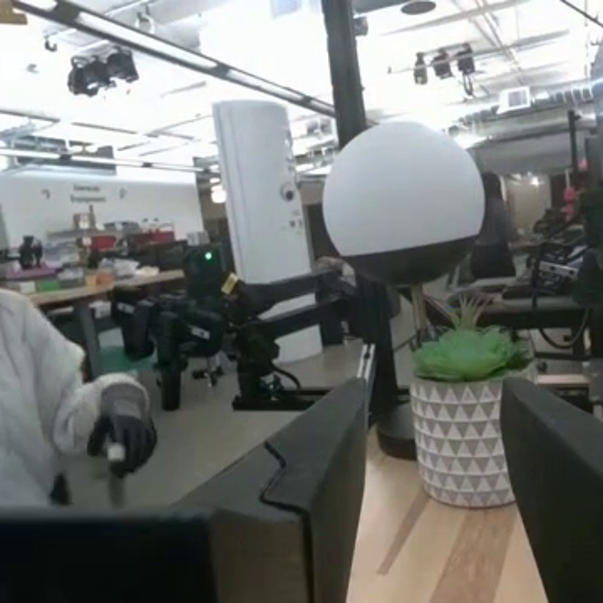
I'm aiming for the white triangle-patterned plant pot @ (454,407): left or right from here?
right
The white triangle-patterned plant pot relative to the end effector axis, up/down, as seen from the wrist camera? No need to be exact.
down: 0.22 metres
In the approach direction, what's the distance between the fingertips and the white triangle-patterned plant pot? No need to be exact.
roughly 0.35 metres
